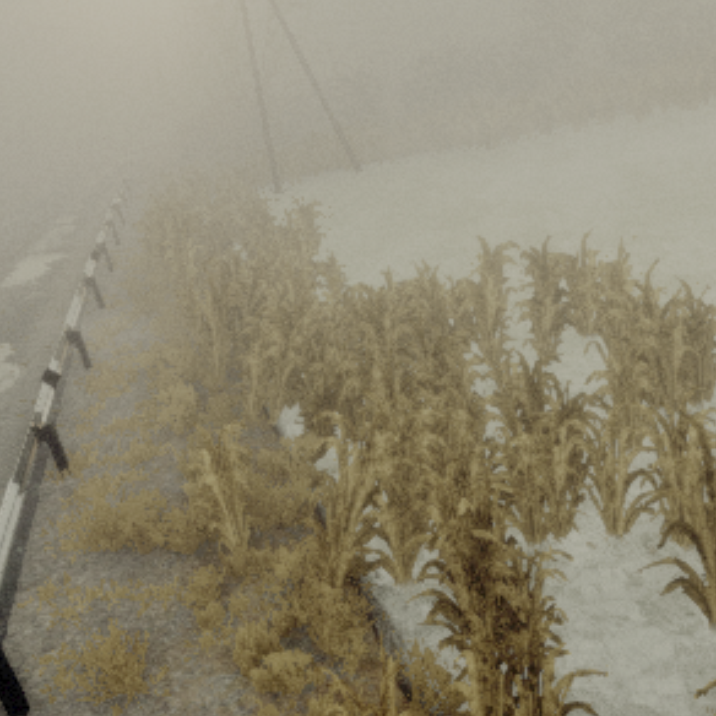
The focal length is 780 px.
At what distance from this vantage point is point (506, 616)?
6.85m

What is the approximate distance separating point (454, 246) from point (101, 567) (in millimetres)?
14665

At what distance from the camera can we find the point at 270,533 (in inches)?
356

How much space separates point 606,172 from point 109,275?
16134 millimetres

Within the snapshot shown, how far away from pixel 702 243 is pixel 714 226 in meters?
1.23

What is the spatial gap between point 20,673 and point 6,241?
32.4m

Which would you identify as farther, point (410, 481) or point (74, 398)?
point (74, 398)

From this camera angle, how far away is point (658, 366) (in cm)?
986

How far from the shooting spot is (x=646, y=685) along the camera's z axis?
6443mm

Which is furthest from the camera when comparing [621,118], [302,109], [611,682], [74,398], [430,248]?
[302,109]

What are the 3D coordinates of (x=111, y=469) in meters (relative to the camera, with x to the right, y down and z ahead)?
(-3.67, 1.66, 11.47)

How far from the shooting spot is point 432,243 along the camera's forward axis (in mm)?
22202

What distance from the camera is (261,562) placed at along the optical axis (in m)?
8.34

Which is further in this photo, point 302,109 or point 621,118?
point 302,109

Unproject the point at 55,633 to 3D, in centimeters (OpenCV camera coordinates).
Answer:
(-317, 289, 803)

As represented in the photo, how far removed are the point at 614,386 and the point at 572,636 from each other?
3.23m

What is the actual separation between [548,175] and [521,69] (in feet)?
75.4

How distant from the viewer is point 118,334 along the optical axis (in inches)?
716

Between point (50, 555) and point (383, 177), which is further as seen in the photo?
point (383, 177)

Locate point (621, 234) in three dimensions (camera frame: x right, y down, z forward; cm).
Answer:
(626, -294, 1905)

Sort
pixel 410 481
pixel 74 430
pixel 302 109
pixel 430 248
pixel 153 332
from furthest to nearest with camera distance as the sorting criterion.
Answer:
pixel 302 109 > pixel 430 248 > pixel 153 332 > pixel 74 430 > pixel 410 481
